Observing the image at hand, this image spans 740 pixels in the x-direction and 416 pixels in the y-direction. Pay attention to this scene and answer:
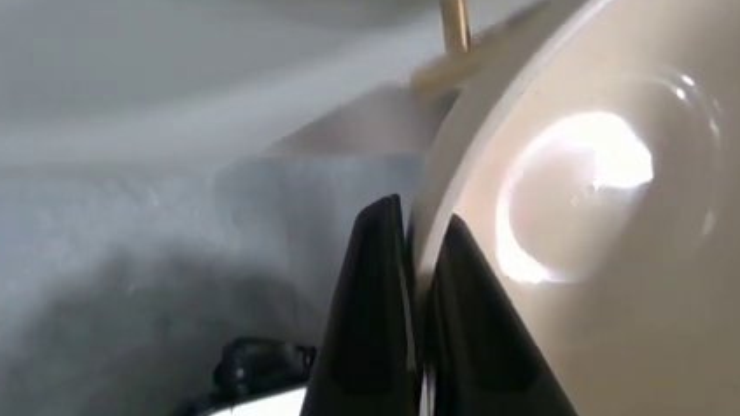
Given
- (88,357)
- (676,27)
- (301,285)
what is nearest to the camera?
(676,27)

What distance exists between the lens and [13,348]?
62.0cm

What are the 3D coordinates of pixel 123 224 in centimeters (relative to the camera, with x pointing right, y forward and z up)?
(-29.8, 68.6, -2.0)

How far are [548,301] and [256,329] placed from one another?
64.6cm

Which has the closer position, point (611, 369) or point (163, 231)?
point (611, 369)

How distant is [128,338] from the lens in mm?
682

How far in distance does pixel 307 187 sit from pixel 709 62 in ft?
2.263

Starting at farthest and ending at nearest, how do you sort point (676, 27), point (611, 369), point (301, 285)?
point (301, 285)
point (611, 369)
point (676, 27)

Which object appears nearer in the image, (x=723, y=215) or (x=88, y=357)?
(x=723, y=215)

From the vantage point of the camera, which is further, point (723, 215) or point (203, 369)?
point (203, 369)

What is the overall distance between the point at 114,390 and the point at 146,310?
4.02 inches

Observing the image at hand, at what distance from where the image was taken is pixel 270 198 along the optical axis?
78.4 centimetres

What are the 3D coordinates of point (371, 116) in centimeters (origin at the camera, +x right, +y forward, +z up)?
(0.1, 72.7, 11.4)

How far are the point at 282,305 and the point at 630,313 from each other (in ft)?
2.148

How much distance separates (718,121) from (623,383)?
76mm

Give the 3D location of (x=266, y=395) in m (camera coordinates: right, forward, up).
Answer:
(-0.099, 0.531, -0.178)

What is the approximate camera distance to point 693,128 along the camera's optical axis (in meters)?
0.157

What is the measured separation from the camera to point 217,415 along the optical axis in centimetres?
49.8

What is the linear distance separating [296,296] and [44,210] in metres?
0.328

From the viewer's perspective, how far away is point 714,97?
0.152 m

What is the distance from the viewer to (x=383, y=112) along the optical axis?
0.736 metres

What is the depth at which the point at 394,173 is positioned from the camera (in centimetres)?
88.8

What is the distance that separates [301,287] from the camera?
800 millimetres
